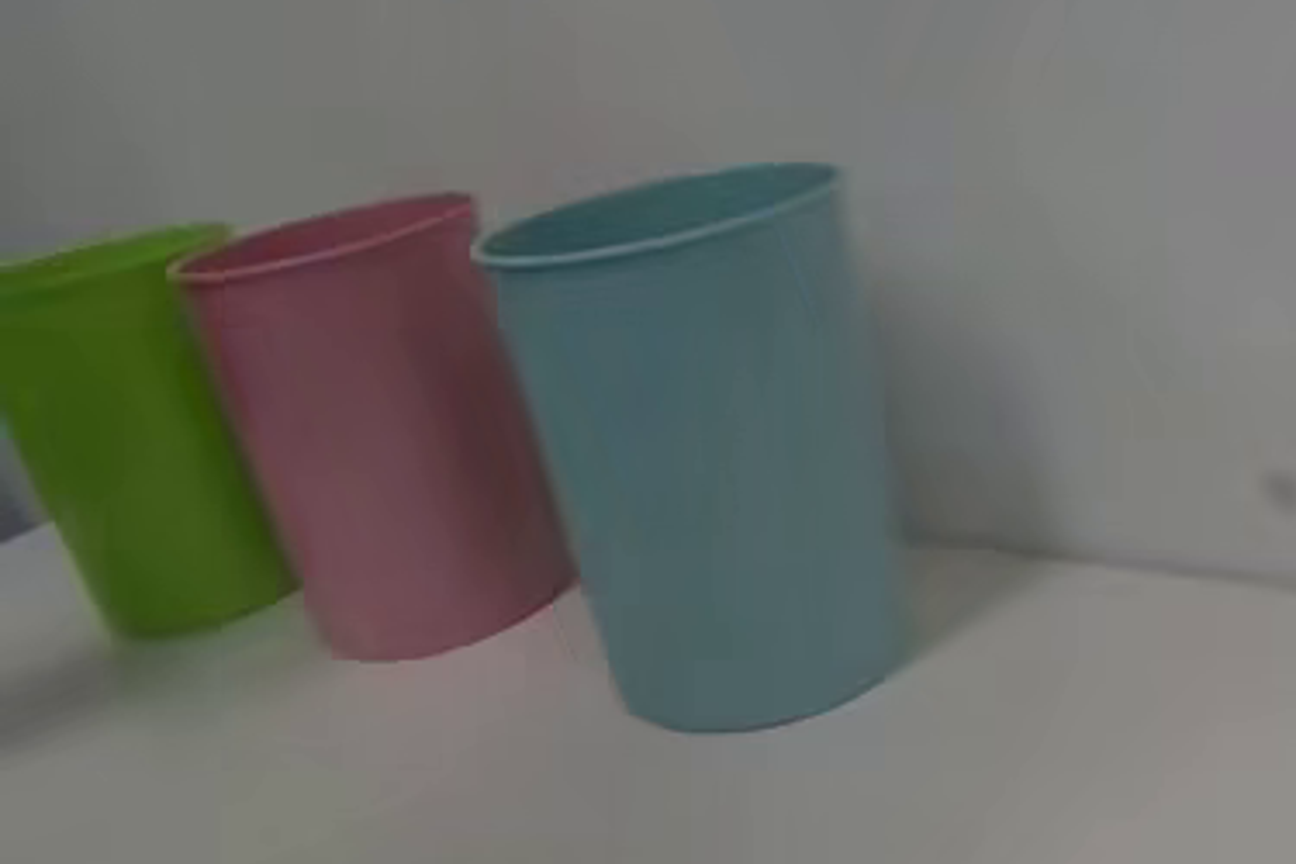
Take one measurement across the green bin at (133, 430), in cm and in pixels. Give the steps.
Real size ≈ 25.2 cm
Edge pixels: (102, 242), (169, 637)
Apparent size = √((169 - 102)² + (637 - 242)²) = 401 px
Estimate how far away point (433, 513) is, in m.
0.681
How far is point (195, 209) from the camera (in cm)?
96.0
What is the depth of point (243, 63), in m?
0.862
